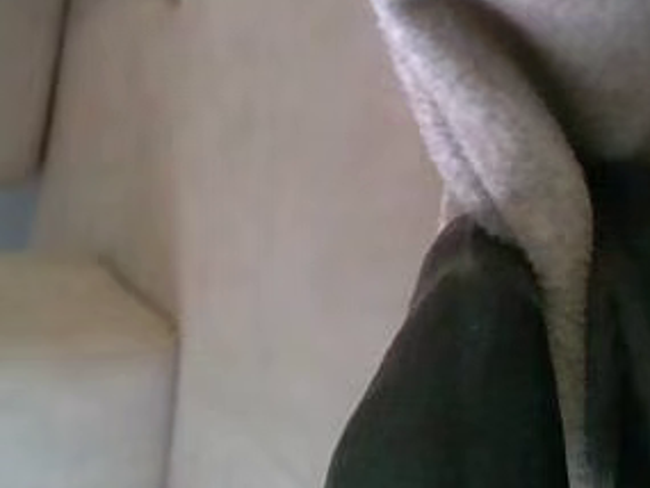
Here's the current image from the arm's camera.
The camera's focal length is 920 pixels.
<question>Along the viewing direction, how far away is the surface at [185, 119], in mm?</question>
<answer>The surface at [185, 119] is at a depth of 807 mm.</answer>
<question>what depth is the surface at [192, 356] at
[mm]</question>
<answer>The z-distance from the camera to the surface at [192, 356] is 835 mm.</answer>
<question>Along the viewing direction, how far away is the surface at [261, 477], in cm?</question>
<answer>The distance from the camera to the surface at [261, 477] is 75.6 cm.</answer>
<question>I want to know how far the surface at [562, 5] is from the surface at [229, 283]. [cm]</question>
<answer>The distance of the surface at [562, 5] from the surface at [229, 283] is about 71.6 cm.</answer>
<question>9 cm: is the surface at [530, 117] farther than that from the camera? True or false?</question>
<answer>false</answer>
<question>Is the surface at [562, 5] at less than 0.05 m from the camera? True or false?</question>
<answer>false</answer>
